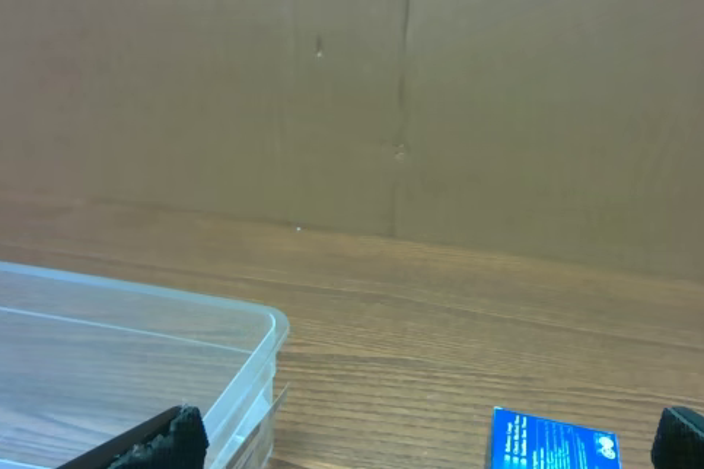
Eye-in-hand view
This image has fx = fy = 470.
Operator: A vertical line starts at the photo's centre and slides sideways. To cross the blue box at (554,459) before reaching a side edge, which way should it slide, left or right?
Robot: right
Operator: A crop window starts centred on the image; to move it farther from the blue box at (554,459), should it slide left or right?
Robot: left
